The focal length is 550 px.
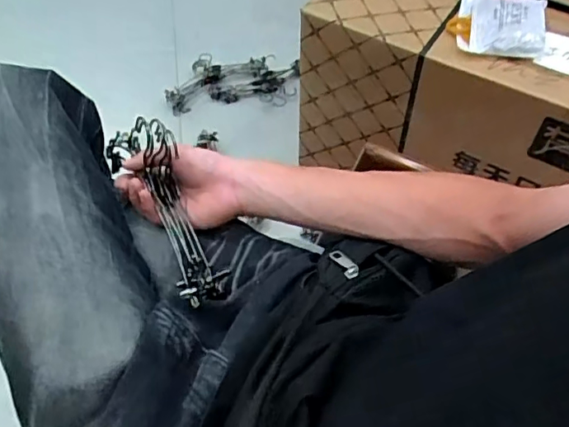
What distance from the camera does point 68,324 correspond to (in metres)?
0.453

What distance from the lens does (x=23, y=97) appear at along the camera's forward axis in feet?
1.749

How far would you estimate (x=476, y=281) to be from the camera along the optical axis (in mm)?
394

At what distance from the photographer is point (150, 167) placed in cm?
57.3

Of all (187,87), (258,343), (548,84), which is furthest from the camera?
(187,87)

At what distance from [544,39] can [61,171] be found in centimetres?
71.5

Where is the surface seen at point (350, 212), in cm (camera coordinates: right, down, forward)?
(6.4, -0.1, 52.3)

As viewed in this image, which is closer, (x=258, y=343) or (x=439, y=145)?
(x=258, y=343)

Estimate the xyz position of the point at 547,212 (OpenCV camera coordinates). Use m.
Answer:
(0.213, -0.001, 0.440)

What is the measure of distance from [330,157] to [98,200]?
25.62 inches

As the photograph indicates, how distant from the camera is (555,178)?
0.851 metres

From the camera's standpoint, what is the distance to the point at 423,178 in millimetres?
516

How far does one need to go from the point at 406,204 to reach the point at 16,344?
35.4 cm

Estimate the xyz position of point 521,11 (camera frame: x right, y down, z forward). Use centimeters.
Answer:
(37.6, -32.1, 84.6)

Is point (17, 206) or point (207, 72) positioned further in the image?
point (207, 72)

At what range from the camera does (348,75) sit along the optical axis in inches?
36.58

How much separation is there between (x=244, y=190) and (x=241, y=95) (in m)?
0.936

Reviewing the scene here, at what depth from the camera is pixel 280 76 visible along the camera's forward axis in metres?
1.432

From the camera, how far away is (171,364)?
0.474 meters

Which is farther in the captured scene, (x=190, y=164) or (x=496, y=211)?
(x=190, y=164)

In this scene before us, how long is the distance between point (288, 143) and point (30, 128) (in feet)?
3.297

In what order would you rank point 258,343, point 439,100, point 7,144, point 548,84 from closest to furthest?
point 258,343 → point 7,144 → point 548,84 → point 439,100

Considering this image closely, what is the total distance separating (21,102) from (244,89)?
3.083 feet
